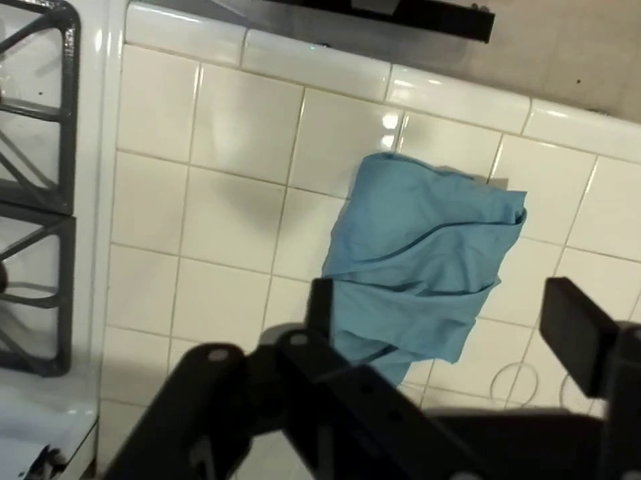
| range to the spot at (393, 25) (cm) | 137.9 |
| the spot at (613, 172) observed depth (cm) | 52.7 |
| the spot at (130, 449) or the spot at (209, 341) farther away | spot at (209, 341) |
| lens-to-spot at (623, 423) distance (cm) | 8.0 |
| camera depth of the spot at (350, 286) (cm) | 52.1 |
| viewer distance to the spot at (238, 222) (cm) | 57.6 |
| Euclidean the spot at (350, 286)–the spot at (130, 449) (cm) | 43.9 |
